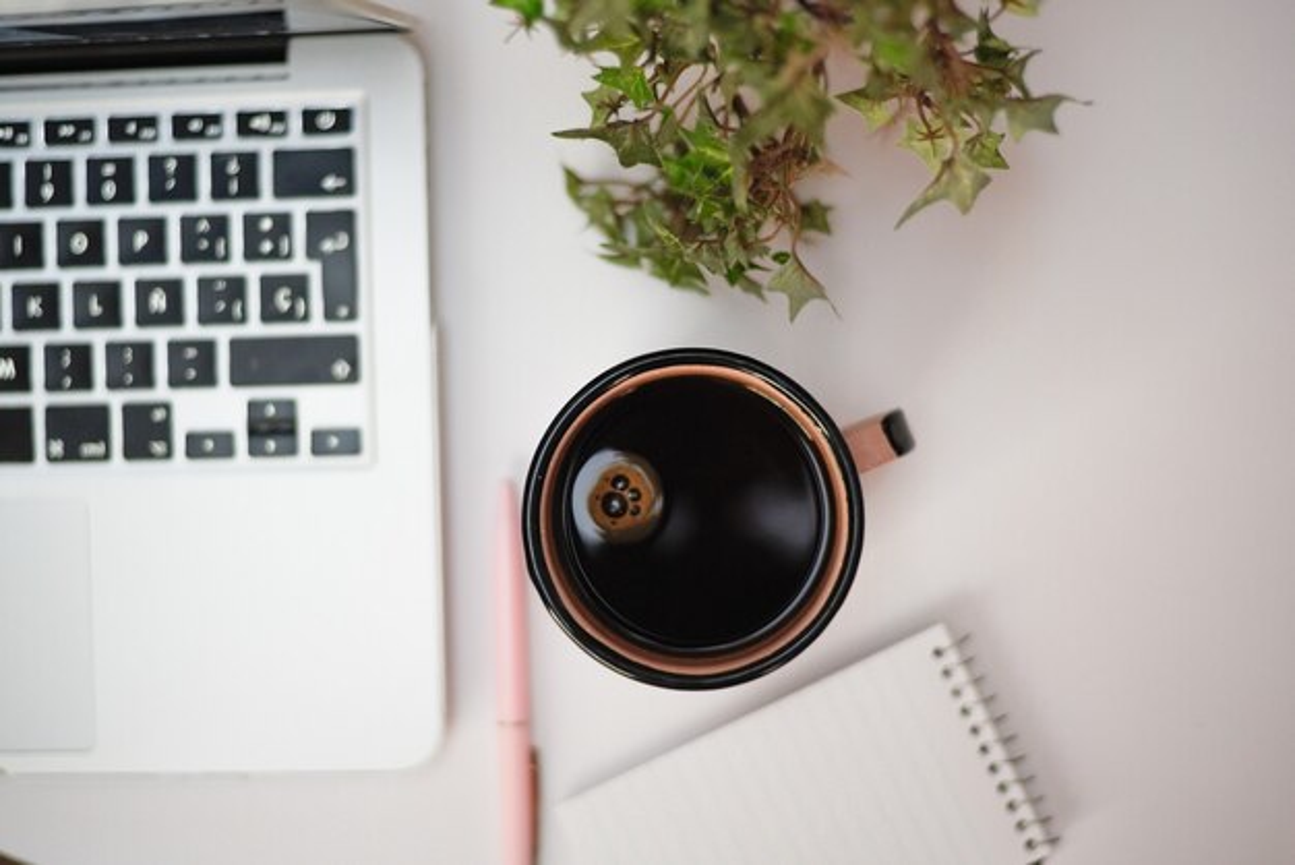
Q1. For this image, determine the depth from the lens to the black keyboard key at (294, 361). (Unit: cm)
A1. 52.9

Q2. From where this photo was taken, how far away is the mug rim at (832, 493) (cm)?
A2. 49.1

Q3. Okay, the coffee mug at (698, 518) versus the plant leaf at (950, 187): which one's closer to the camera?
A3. plant leaf

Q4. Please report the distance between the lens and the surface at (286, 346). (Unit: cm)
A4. 52.9

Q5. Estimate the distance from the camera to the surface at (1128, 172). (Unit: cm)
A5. 55.4

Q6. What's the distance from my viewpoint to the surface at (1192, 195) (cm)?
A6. 55.4

